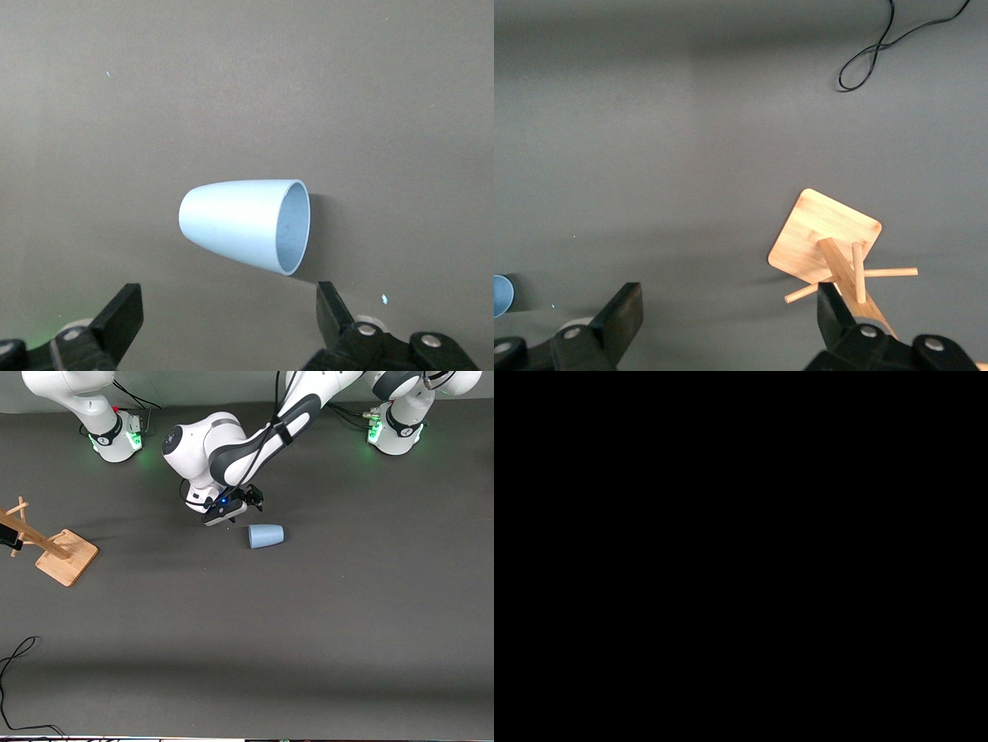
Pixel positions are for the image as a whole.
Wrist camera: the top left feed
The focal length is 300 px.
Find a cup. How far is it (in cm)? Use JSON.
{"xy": [244, 224], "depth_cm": 22.9}
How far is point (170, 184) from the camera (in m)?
0.348
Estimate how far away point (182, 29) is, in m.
0.342
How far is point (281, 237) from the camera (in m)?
0.272
